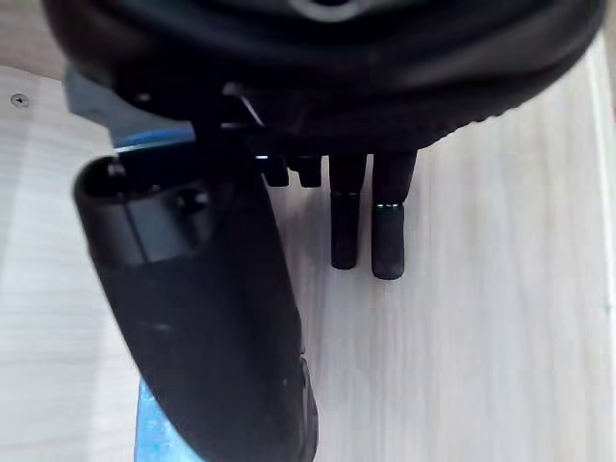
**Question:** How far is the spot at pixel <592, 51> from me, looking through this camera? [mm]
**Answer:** About 102 millimetres

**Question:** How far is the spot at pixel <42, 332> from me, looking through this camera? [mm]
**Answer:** About 252 millimetres

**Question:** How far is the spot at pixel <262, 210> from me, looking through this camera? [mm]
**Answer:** About 63 millimetres

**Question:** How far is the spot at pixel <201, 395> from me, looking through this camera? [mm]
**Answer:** About 61 millimetres

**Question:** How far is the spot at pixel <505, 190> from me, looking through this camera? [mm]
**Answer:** About 120 millimetres

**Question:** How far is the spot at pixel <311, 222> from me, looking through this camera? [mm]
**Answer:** About 195 millimetres

